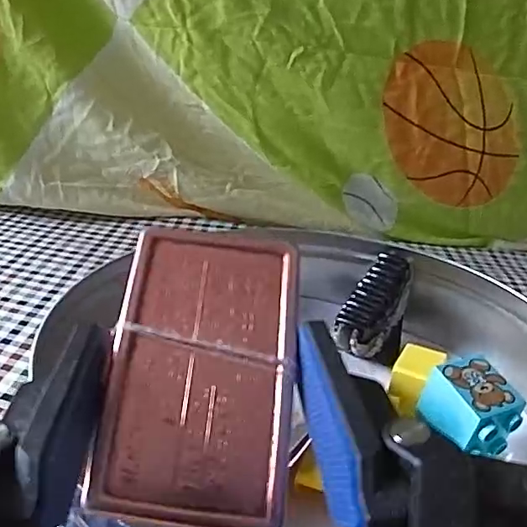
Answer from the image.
Does sliding the black ribbed clip located at (373, 303) across to the flat brown case located at (203, 387) bring it closer to the camera or take it farther from the camera? -> closer
Could you check if the round metal tin located at (492, 294) is to the left or right of the black ribbed clip located at (373, 303) in this image? -> right
From the camera's view, to reach the flat brown case located at (203, 387), which way must the round metal tin located at (492, 294) travel horizontally? -> left
